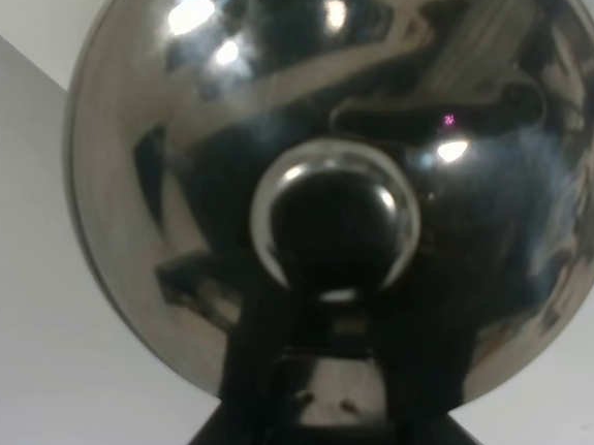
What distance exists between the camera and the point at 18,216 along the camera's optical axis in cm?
33.0

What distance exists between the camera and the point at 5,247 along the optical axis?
323 mm

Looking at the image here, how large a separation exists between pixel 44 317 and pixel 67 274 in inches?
0.98

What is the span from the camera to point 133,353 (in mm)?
347

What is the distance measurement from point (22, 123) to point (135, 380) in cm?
15.2

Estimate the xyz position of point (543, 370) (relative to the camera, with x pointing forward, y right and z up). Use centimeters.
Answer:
(34.3, 13.4, -8.0)

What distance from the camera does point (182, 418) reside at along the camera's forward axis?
35.4 centimetres

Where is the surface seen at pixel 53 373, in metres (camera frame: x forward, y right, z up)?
(0.335, -0.128, -0.079)

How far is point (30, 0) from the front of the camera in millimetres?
268

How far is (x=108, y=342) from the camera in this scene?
0.343m

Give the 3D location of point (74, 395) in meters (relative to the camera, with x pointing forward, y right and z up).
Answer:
(0.338, -0.118, -0.092)

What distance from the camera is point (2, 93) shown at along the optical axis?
339 mm

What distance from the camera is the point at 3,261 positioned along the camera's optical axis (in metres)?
0.320

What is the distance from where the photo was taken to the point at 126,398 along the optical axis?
13.57 inches
